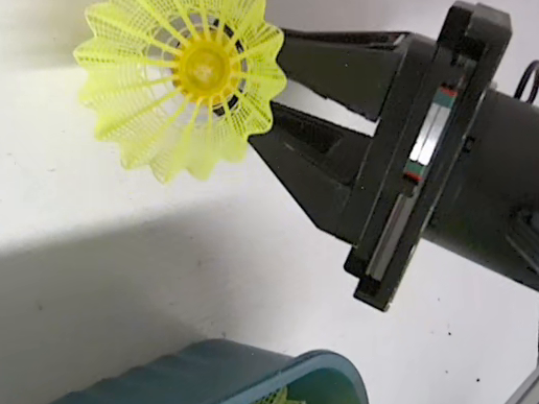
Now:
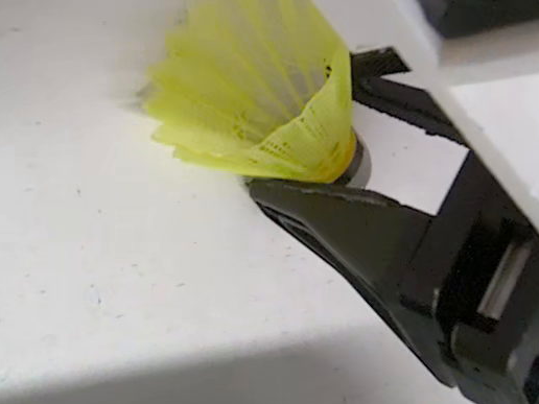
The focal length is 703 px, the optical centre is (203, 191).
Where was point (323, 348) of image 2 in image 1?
[179, 220]
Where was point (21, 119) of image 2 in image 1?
out of view
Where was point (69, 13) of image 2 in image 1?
out of view
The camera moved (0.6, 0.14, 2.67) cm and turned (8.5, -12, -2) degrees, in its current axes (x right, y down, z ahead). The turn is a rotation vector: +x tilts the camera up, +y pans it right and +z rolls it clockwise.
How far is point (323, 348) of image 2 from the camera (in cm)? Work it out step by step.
Match in image 1: (179, 220)
Lens distortion: small, but non-square pixels can throw off triangulation
Depth by eye ≈ 25.6 cm
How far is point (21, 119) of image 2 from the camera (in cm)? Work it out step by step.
Match in image 1: out of view, so can't triangulate
Depth by eye ≈ 18.7 cm
